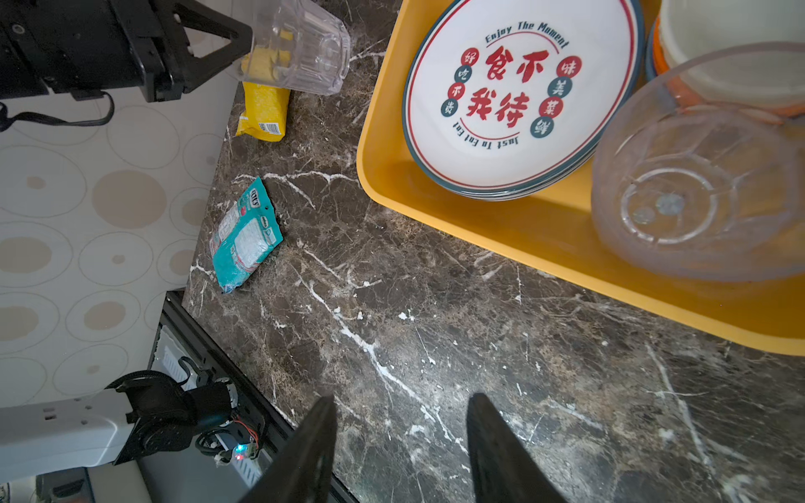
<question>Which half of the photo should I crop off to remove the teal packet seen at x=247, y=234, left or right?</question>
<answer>left</answer>
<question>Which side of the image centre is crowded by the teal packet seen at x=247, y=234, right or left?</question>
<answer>left</answer>
